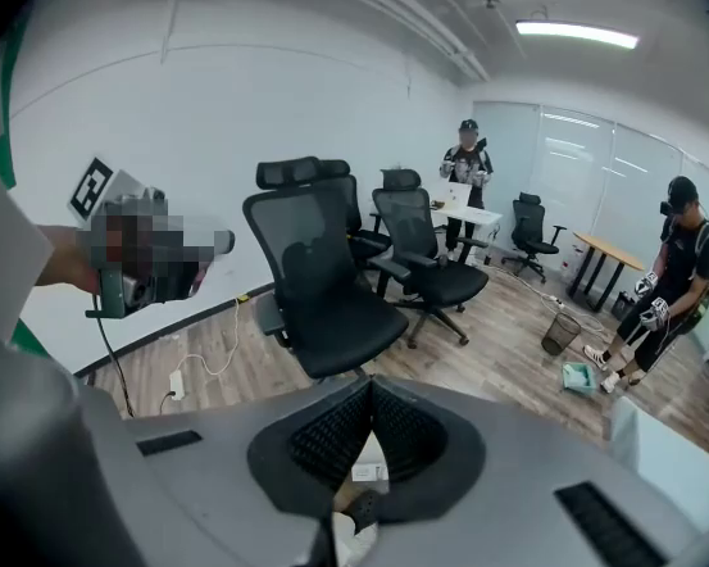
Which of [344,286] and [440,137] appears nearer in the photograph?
[344,286]

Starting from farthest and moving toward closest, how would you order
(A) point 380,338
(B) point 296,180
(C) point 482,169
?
(C) point 482,169 → (B) point 296,180 → (A) point 380,338

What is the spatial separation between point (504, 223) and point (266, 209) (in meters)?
3.226

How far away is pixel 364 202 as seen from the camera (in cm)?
203.8

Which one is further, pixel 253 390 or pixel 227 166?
pixel 227 166

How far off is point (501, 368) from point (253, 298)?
2.090m

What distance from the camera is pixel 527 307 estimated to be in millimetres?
1457

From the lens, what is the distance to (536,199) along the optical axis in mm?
1879

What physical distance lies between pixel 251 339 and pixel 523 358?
1.977 m

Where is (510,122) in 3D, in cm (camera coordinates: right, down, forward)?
(221.5, -237.6, 177.3)

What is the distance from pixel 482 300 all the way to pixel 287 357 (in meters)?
1.712

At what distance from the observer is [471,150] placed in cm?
147.3

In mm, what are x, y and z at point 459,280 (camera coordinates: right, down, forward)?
(644, -19, 1083)

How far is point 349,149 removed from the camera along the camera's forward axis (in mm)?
1667

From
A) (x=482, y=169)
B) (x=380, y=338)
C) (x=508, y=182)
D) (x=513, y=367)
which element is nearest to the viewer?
(x=380, y=338)

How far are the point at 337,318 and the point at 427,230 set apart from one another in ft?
3.111

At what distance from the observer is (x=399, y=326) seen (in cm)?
81.9

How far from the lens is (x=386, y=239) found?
165.3 cm

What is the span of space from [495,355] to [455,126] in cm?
326.1

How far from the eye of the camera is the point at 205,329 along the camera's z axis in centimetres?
140.4

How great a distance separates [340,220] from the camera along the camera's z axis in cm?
100.5

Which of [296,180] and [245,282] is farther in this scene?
[245,282]

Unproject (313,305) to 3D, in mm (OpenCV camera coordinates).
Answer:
(-205, 112, 957)
